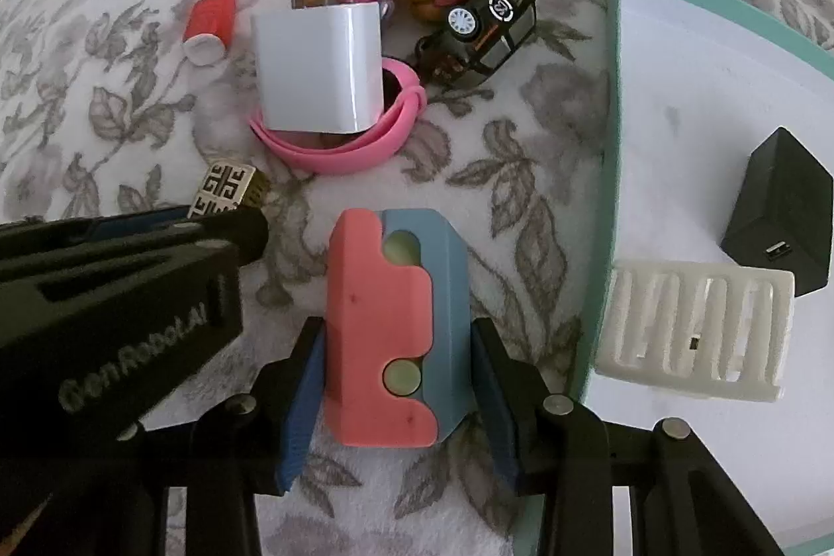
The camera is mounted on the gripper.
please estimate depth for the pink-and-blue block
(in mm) Approx. 106 mm.
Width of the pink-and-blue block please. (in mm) Approx. 40 mm.
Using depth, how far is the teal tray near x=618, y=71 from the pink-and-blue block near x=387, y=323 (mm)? Approx. 105 mm.
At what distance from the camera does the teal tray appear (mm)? Approx. 110 mm.
